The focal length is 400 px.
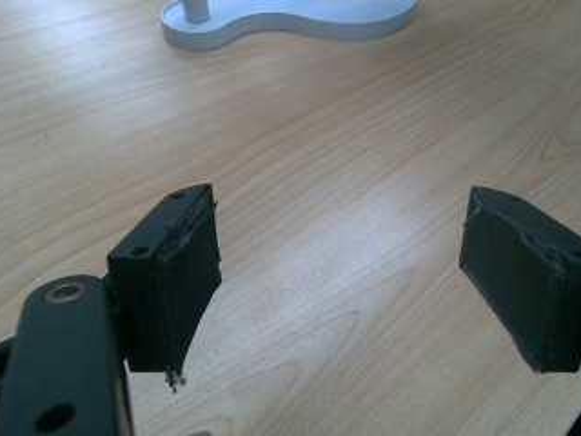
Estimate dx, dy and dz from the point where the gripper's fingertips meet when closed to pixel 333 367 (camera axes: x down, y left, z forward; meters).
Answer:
(0.075, -0.008, 0.076)

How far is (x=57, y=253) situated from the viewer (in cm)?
21.3

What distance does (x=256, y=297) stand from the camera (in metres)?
0.202

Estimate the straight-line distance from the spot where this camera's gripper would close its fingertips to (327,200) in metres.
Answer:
0.132

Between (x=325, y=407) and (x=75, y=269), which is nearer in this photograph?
(x=325, y=407)

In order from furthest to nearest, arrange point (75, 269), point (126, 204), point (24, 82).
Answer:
point (24, 82) > point (126, 204) > point (75, 269)

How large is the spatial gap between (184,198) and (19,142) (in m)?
0.217

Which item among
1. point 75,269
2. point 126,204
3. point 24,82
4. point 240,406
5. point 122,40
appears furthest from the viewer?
point 122,40

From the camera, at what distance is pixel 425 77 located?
0.314 meters

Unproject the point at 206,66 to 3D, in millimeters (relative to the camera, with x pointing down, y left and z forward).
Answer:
(-117, 65, 309)

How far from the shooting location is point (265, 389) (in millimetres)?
177

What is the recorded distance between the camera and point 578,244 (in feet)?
0.243

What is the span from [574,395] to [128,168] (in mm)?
270

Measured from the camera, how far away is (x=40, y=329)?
6.6 centimetres

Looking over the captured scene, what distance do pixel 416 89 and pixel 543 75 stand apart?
12.2 cm

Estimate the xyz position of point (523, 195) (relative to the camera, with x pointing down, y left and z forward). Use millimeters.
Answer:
(-15, -152, 246)

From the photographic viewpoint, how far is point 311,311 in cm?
19.8

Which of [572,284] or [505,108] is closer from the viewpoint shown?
[572,284]

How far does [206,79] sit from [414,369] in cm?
24.5

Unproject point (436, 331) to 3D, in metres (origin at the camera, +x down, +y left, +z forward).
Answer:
(0.057, -0.074, 0.194)

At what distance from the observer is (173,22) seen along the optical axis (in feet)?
1.043

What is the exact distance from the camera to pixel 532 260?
3.05 inches

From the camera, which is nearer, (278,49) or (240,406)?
(240,406)

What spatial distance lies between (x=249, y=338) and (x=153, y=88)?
19.9 centimetres

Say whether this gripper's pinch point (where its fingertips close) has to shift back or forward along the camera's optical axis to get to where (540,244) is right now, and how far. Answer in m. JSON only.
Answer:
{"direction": "back", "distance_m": 0.030}

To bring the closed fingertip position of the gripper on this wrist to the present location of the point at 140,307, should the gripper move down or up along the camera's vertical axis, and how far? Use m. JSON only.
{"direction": "down", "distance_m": 0.022}

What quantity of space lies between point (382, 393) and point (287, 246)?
0.290 feet
